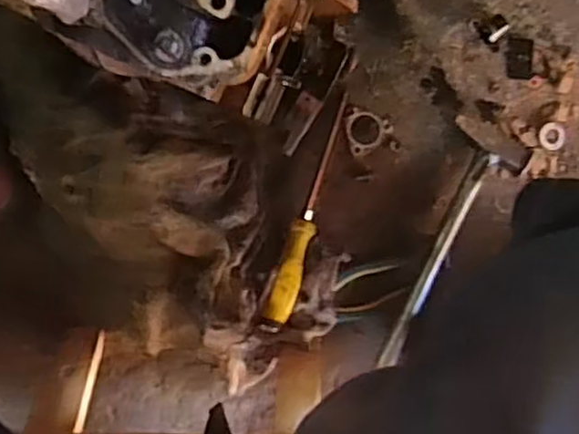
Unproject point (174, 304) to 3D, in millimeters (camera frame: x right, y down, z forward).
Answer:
(-109, 85, 697)

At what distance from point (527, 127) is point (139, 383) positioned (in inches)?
19.14

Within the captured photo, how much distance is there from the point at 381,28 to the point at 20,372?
0.52 metres

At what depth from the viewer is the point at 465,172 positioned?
2.347ft

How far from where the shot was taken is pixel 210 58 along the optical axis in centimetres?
38.3

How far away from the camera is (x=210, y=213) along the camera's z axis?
2.224 feet

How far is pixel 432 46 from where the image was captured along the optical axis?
28.79 inches

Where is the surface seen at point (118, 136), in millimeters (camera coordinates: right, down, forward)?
(-153, -75, 649)

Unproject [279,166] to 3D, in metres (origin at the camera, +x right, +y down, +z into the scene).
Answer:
(-0.007, -0.052, 0.699)

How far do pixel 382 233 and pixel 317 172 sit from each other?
3.64 inches

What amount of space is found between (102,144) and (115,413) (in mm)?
268

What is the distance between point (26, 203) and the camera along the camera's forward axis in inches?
28.61

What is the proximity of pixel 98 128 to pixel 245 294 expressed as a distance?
0.669 ft

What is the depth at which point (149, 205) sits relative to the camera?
24.73 inches

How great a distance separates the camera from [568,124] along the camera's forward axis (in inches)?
28.87

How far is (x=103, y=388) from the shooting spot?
71.8cm

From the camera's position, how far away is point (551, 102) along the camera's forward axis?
731 millimetres
